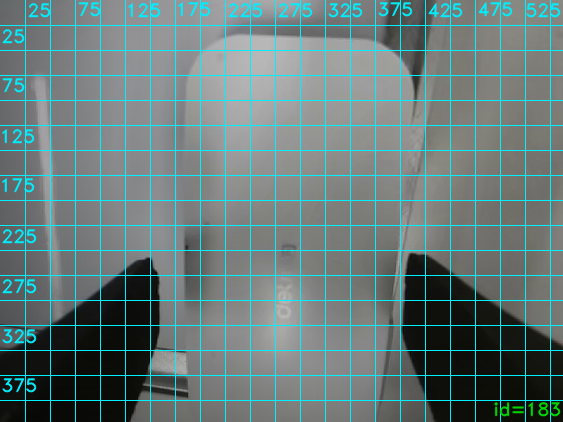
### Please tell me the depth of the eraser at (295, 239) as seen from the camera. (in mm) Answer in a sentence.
Measured from the camera, the eraser at (295, 239) is 120 millimetres away.

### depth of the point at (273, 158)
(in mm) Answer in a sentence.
Measured from the camera, the point at (273, 158) is 116 millimetres away.

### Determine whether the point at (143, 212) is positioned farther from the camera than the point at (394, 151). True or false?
true

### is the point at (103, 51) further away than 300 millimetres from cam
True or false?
false

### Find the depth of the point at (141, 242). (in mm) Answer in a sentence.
The camera is separated from the point at (141, 242) by 164 millimetres.

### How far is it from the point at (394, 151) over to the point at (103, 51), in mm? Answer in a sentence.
As the crow flies, the point at (394, 151) to the point at (103, 51) is 102 millimetres.

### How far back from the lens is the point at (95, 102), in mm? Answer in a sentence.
The camera sees the point at (95, 102) at a depth of 151 millimetres.

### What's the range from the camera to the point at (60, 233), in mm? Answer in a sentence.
The point at (60, 233) has a depth from the camera of 166 millimetres.

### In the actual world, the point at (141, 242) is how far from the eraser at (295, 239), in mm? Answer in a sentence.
Going straight from the point at (141, 242) to the eraser at (295, 239) covers 72 millimetres.

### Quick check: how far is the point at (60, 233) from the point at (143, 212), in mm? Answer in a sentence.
The segment joining the point at (60, 233) and the point at (143, 212) has a length of 34 millimetres.

